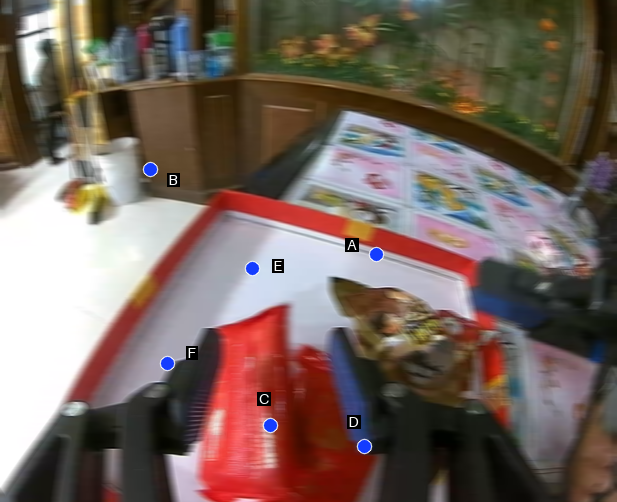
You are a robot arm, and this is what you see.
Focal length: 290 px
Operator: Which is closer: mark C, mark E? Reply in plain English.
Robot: Mark C, by the look of it.
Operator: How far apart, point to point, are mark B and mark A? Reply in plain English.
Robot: ~1666 mm
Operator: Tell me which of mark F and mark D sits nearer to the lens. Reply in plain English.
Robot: It looks like mark D is nearer.
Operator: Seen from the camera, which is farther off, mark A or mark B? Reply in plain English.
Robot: Mark B lies farther out.
